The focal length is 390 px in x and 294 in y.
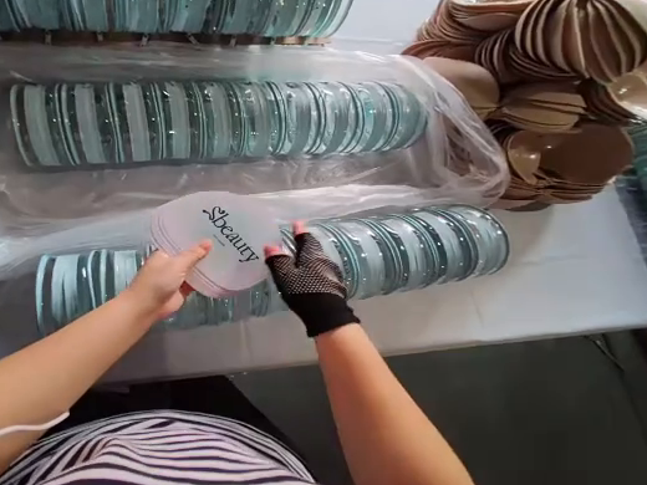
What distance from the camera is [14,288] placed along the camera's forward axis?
0.50 m

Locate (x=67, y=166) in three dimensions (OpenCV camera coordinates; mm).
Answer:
(-390, -157, 528)

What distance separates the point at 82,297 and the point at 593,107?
0.96 m

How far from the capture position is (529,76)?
0.77 meters

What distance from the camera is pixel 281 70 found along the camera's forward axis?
66.2 centimetres

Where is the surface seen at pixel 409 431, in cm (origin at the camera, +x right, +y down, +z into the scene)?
(6.7, 21.1, 36.3)

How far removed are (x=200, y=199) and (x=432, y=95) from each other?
0.47 metres

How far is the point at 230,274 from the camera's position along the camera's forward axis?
1.436 ft

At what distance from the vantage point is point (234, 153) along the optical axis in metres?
0.65

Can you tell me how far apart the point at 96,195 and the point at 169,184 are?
118 millimetres

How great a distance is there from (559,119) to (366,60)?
38.5 cm

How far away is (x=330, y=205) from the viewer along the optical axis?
1.883 ft

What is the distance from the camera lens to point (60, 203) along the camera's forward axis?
524 millimetres

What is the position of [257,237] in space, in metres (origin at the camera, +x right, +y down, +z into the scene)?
(-0.078, -0.008, 0.455)

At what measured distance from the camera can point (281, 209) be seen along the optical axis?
0.53 m

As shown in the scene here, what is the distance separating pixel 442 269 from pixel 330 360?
1.076ft

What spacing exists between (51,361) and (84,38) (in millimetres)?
572

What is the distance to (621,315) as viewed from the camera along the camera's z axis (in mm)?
934
